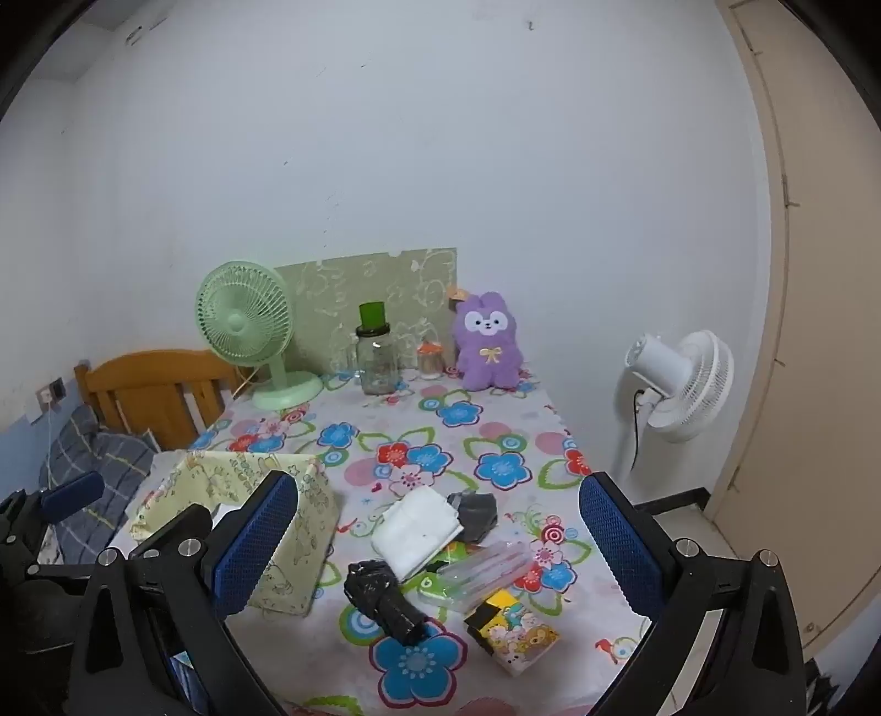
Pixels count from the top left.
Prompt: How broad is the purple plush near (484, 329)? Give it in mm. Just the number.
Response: 120

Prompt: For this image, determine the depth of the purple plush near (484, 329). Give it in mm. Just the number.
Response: 689

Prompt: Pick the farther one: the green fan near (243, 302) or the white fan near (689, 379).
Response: white fan

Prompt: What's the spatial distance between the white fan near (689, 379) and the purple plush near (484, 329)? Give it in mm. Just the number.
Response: 492

